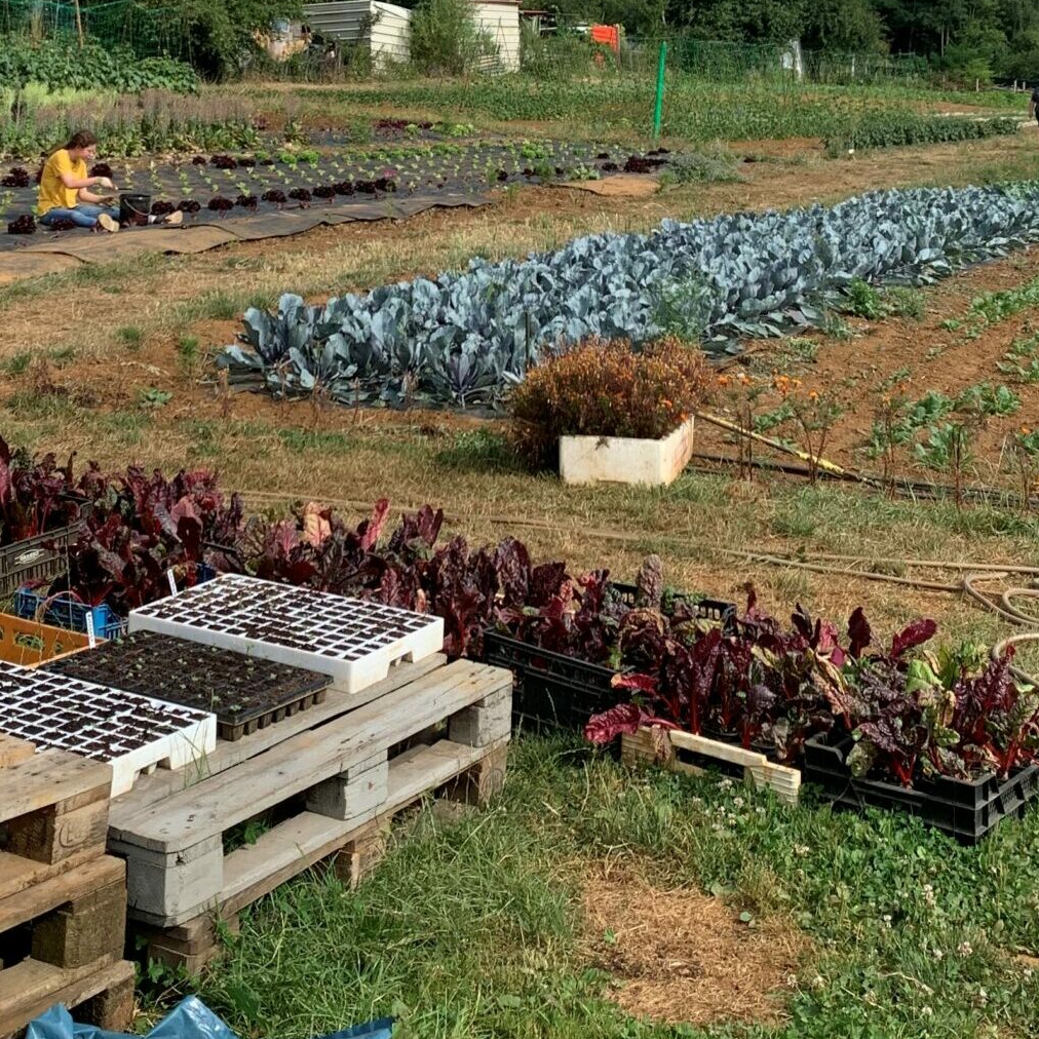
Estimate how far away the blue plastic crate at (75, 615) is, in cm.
498.4
